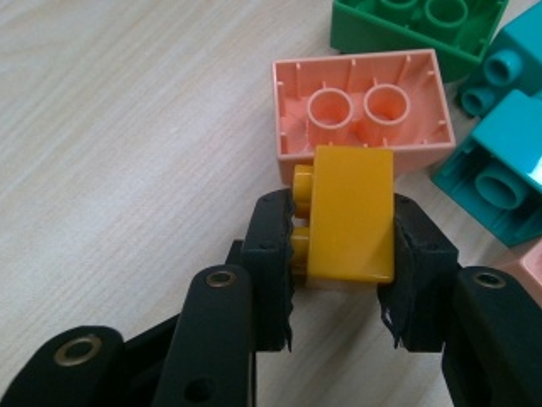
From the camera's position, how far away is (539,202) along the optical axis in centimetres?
9.4

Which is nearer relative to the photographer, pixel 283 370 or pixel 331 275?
pixel 331 275

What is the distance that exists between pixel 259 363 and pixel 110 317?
47 millimetres

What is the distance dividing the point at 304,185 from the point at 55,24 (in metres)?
0.132

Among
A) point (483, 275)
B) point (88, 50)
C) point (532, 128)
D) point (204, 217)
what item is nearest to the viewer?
point (483, 275)

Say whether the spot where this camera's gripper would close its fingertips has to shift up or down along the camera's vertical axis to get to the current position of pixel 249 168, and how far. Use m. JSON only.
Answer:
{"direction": "up", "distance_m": 0.019}

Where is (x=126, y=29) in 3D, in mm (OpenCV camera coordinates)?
(-56, -67, 147)

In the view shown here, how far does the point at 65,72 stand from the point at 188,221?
7.8 cm

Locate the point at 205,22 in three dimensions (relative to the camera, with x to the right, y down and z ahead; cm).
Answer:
(-2.5, -7.0, 14.5)

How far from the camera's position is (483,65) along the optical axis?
0.103 metres

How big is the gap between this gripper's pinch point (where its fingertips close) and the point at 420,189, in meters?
0.032

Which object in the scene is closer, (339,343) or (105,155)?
(339,343)

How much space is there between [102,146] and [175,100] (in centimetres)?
3.0

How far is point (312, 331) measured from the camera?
0.107 metres

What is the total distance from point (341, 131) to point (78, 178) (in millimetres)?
92

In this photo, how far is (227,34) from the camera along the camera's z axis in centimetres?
14.2

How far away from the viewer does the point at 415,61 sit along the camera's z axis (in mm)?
95

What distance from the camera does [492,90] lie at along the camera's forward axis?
0.350 ft

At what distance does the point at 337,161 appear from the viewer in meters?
0.081

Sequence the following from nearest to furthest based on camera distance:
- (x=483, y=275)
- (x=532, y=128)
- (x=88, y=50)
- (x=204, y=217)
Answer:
(x=483, y=275), (x=532, y=128), (x=204, y=217), (x=88, y=50)

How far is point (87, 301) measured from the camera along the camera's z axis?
117 mm

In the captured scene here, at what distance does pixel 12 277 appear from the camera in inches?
4.77

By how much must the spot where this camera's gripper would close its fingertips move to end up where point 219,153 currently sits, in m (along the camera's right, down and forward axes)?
(-0.036, -0.025, 0.015)

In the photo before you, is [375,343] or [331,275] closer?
[331,275]

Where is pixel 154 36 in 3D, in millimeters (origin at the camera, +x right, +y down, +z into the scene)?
(-44, -64, 145)

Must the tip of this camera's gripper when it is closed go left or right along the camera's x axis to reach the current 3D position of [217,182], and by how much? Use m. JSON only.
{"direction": "left", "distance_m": 0.036}
